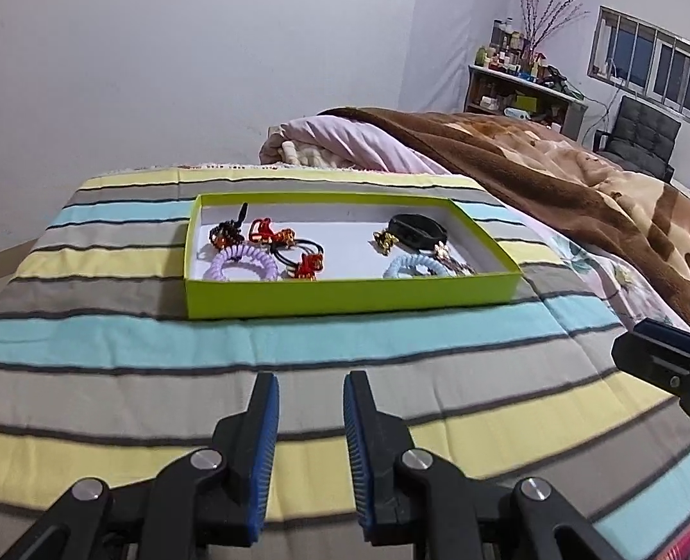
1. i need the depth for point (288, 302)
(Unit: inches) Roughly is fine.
It's 11 in away.
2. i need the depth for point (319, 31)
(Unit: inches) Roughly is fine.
It's 55 in away.
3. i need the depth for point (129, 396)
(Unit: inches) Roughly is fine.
It's 8 in away.
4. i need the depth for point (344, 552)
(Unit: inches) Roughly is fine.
It's 6 in away.
